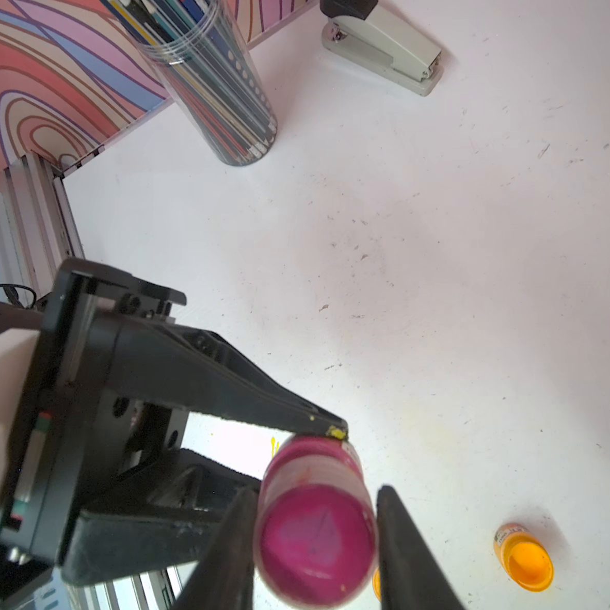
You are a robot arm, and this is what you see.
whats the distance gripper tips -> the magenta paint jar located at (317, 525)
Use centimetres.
Around 1.3 centimetres to the magenta paint jar located at (317, 525).
